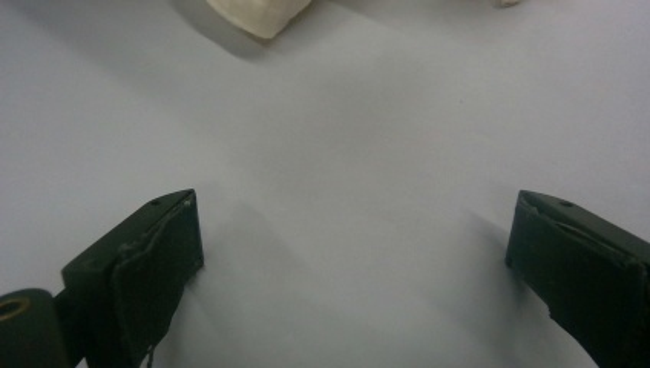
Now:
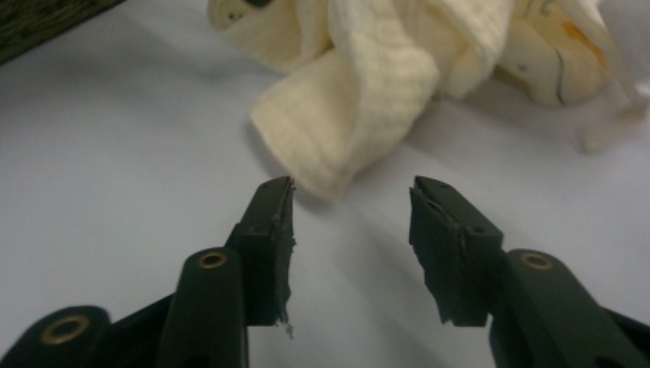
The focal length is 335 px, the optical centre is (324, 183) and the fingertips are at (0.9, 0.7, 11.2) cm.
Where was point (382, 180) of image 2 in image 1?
[316, 32]
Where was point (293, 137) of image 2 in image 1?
out of view
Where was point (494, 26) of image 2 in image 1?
out of view
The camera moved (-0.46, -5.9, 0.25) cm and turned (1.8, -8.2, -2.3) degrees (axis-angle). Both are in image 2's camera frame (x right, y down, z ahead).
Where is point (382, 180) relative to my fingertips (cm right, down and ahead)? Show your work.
In image 1: (316, 32)
Lens distortion: small
Corrected for the turn = (316, 32) rotated by (-1.8, 8.2, 2.3) degrees = (370, 44)
Disparity in y = 44 - 180 = -136 px
Pixels from centre = 44 - 183 = -139 px
Depth = (focal length * move down - pixels from centre * move ahead) / disparity = (335 * (-5.9) - (-139) * 0.25) / (-136) = (-1976.5 - (-34.75)) / (-136) = -1941.75 / (-136) = 14.3 cm
Right of the camera = (x - centre x) * depth / focal length = (382 - 324) * 14.3 / 335 = 2.5 cm
Down from the camera = (y - centre y) * depth / focal length = (180 - 183) * 14.3 / 335 = -0.1 cm
From the fingertips = (right, down, depth) - fingertips = (2.5, -0.1, 14.3) - (0.9, 0.7, 11.2) = (1.6, -0.8, 3.1) cm
Between the fingers? no
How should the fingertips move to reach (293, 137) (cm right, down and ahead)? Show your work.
In image 1: out of view, so can't triangulate
Depth by eye ≈ 11.9 cm
Right of the camera = (x - centre x) * depth / focal length = (293 - 324) * 11.9 / 335 = -1.1 cm
Down from the camera = (y - centre y) * depth / focal length = (137 - 183) * 11.9 / 335 = -1.6 cm
From the fingertips = (right, down, depth) - fingertips = (-1.1, -1.6, 11.9) - (0.9, 0.7, 11.2) = (-2.0, -2.3, 0.7) cm
Between the fingers? no
